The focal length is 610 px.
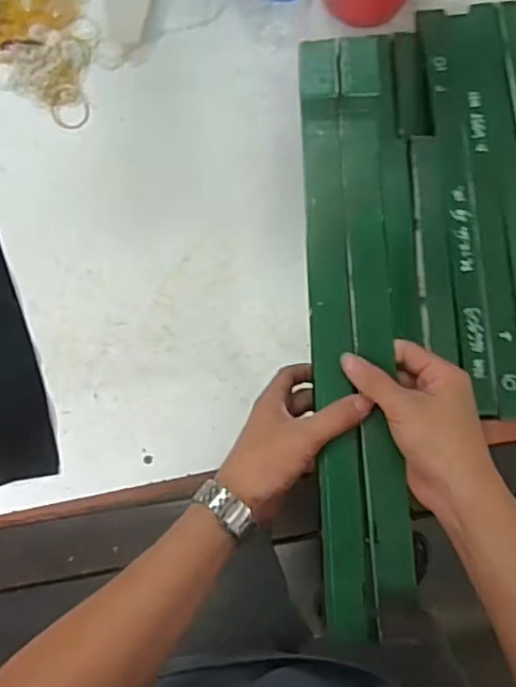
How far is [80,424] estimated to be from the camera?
29.83 inches

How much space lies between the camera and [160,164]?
0.767 metres

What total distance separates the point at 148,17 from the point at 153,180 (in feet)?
0.696

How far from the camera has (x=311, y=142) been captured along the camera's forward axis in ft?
1.734

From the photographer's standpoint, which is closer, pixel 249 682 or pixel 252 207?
pixel 249 682

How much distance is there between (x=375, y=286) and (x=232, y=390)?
30.9 cm

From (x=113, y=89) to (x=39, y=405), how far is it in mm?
412

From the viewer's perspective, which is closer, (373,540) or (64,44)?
(373,540)

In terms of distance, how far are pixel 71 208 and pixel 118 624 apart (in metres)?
0.537

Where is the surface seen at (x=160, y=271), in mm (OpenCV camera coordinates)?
(-124, -92, 771)

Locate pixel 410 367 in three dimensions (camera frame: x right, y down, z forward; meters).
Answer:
(0.121, 0.019, 0.486)

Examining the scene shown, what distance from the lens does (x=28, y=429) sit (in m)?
0.752

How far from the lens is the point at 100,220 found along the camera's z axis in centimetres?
77.2

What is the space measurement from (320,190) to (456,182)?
25.1 cm

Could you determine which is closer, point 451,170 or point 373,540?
point 373,540

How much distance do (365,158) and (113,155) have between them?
38.7 centimetres

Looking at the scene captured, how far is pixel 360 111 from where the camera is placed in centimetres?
51.6

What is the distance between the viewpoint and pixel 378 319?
0.497 meters

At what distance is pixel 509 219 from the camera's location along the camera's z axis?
0.691 metres

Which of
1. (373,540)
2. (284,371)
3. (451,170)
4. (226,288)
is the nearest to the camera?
(373,540)

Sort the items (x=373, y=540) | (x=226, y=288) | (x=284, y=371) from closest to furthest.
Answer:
(x=373, y=540) → (x=284, y=371) → (x=226, y=288)

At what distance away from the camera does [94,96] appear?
2.542 feet

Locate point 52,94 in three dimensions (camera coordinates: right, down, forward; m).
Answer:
(-0.260, -0.315, 0.767)
